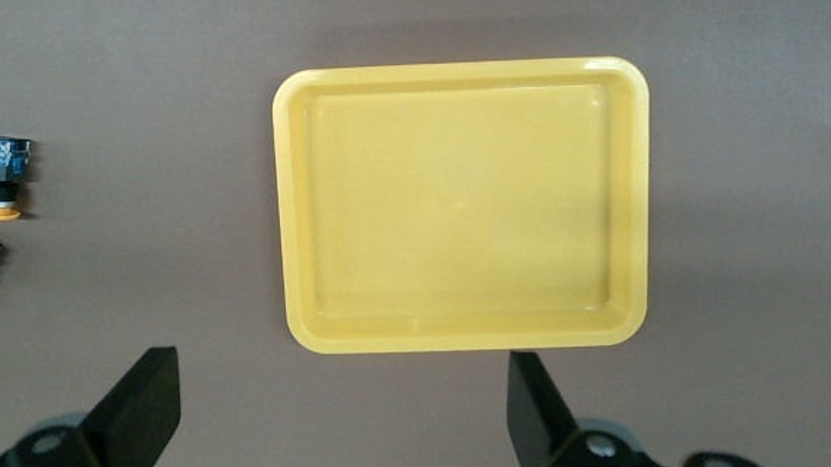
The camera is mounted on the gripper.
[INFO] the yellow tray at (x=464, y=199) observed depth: 53 cm
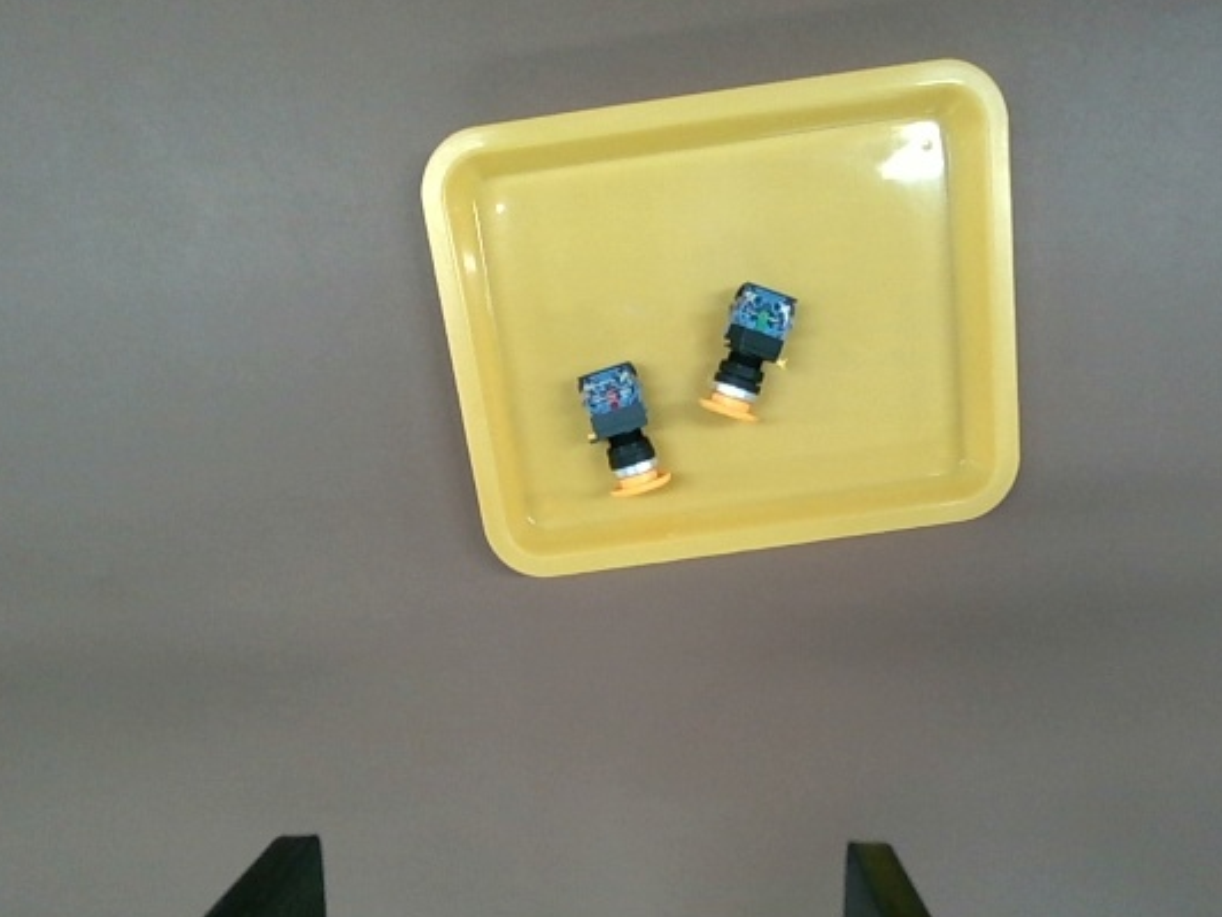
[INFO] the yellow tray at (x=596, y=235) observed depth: 53 cm
